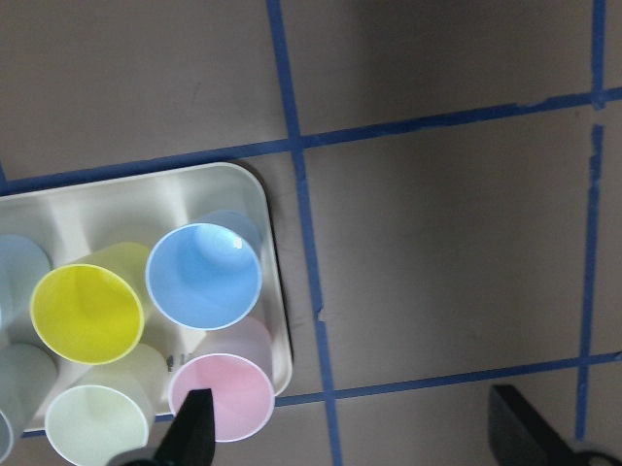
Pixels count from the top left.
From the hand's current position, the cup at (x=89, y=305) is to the left.
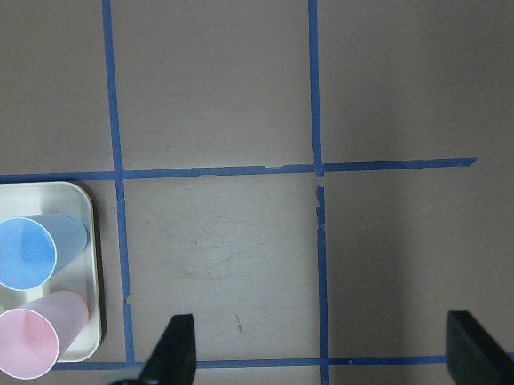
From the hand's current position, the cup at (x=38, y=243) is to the left.
